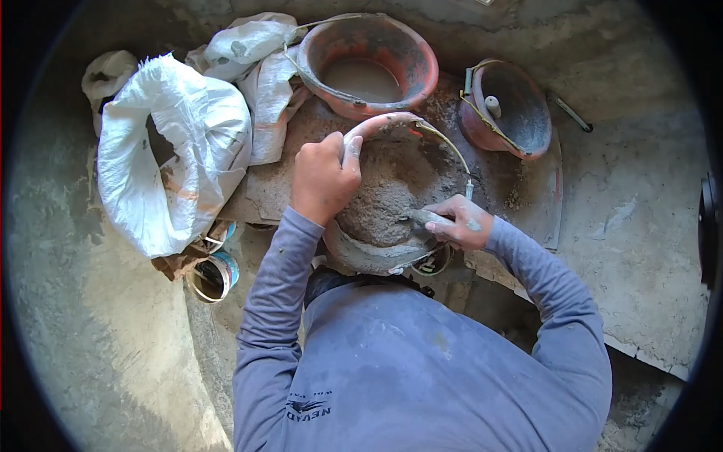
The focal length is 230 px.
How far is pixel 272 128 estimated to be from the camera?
448 millimetres

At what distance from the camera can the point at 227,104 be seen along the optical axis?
0.34 meters

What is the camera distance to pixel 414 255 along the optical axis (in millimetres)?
454

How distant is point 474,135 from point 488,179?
15.8 cm

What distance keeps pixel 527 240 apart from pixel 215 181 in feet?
1.76

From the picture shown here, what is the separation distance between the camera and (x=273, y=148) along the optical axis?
0.49 m

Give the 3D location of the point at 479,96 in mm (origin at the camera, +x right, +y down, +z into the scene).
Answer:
(267, -304, 411)

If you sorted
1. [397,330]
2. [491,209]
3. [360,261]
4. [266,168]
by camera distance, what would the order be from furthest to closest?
[491,209], [266,168], [360,261], [397,330]

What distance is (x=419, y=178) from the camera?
1.625ft

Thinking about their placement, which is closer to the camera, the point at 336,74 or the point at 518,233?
the point at 518,233

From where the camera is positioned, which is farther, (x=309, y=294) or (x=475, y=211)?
(x=309, y=294)

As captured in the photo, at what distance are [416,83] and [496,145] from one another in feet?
0.86

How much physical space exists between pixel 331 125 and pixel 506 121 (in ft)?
1.79

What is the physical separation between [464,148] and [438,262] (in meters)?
0.84

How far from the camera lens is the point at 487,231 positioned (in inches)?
13.24

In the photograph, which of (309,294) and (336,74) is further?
(309,294)

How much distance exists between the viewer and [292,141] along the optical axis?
54.9cm

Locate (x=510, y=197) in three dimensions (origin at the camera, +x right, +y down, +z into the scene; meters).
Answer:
(0.492, -0.110, 0.650)

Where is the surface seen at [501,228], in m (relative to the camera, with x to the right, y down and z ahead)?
(0.226, -0.003, 0.327)

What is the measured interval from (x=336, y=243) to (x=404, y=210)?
0.15m

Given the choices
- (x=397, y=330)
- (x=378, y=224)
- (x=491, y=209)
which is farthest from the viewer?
(x=491, y=209)

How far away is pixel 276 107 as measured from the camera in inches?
16.71

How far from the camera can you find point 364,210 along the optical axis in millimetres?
435
